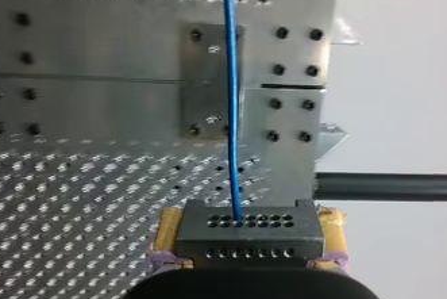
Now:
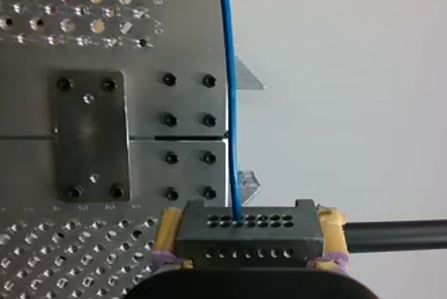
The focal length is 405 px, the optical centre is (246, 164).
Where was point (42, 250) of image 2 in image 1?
[161, 180]
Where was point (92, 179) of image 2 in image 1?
[209, 120]
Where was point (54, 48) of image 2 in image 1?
[189, 3]
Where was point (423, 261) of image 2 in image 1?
out of view
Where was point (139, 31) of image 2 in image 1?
out of view
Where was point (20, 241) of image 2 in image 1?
[145, 171]
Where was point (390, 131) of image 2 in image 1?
out of view
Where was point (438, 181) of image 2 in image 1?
out of view
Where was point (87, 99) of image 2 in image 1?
[212, 49]
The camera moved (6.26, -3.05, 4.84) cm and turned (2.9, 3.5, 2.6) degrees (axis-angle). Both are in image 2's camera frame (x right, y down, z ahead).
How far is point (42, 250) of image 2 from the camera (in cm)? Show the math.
Same point in image 1: (161, 180)
Lens distortion: small
Corrected for the turn = (161, 180) rotated by (-2.9, -3.5, -2.6) degrees = (136, 205)
Parallax in x = 136 - 42 = 94 px
Pixels from centre = 136 - 246 = -110 px
Depth = (focal length · move right - pixels from centre · move ahead) / parallax = (405 · 6.26 - (-110) · 4.84) / 94 = (2535.3 - (-532.4)) / 94 = 3067.7 / 94 = 32.6 cm
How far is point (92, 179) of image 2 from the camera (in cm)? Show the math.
Same point in image 1: (209, 120)
Lens distortion: small
Corrected for the turn = (209, 120) rotated by (-2.9, -3.5, -2.6) degrees = (183, 143)
Parallax in x = 183 - 92 = 91 px
Pixels from centre = 183 - 246 = -63 px
Depth = (focal length · move right - pixels from centre · move ahead) / parallax = (405 · 6.26 - (-63) · 4.84) / 91 = (2535.3 - (-304.92)) / 91 = 2840.22 / 91 = 31.2 cm
